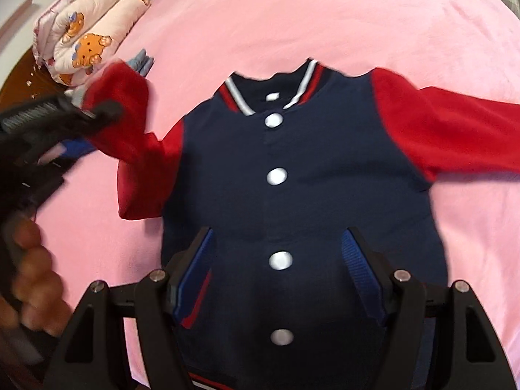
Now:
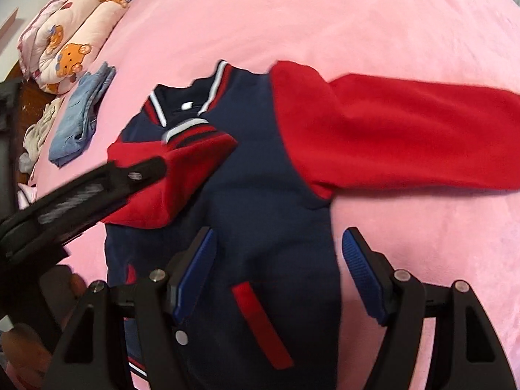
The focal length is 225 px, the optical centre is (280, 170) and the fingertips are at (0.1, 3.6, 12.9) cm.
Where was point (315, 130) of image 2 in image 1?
[417, 127]
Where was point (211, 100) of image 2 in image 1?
[301, 94]
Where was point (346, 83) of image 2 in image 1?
[431, 94]
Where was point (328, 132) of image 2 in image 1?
[427, 129]
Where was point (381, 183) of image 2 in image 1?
[470, 169]
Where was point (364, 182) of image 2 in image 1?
[458, 168]
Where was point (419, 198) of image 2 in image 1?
[487, 182]
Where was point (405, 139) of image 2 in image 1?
[477, 139]
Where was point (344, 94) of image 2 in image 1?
[432, 102]
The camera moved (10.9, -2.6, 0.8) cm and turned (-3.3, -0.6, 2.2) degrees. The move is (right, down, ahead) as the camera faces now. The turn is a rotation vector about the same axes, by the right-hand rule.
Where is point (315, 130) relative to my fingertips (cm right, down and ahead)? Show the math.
Same point in image 1: (417, 127)
Lens distortion: too large to triangulate
Estimated depth ≈ 18.0 cm
Right of the camera = (x - centre x) · depth / focal length = (315 - 280) · 18.0 / 225 = 2.8 cm
Down from the camera = (y - centre y) · depth / focal length = (130 - 170) · 18.0 / 225 = -3.2 cm
From the fingertips = (right, down, depth) - fingertips = (2.8, -3.2, 18.0) - (0.1, 3.6, 12.9) = (2.7, -6.8, 5.1) cm
If I closed now, would that point be between the fingertips? no
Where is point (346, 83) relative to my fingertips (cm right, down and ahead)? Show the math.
Same point in image 1: (431, 94)
Lens distortion: too large to triangulate
Estimated depth ≈ 18.0 cm
Right of the camera ≈ 5.7 cm
Down from the camera ≈ -7.6 cm
From the fingertips = (right, down, depth) - fingertips = (5.7, -7.6, 18.0) - (0.1, 3.6, 12.9) = (5.6, -11.2, 5.1) cm
If I closed now, would that point be between the fingertips? no
